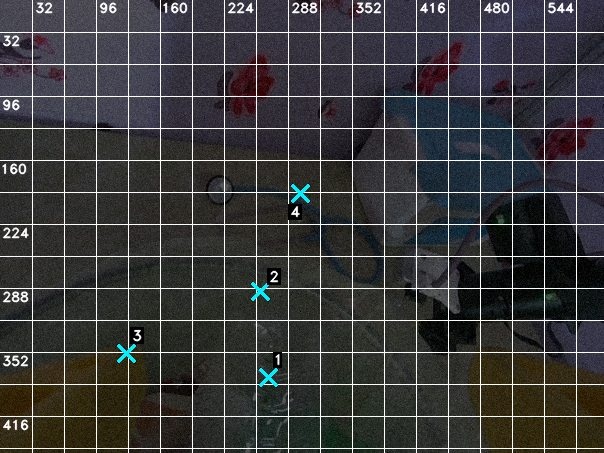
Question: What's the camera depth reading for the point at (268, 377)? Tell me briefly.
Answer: Around 8 inches.

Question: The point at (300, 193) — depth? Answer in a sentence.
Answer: It's about 26 inches away.

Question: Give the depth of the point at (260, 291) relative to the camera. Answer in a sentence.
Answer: The depth is 8 inches.

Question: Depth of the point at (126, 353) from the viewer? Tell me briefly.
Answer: Looks like 3 inches.

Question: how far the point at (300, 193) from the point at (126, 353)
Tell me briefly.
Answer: Close to 23 inches.

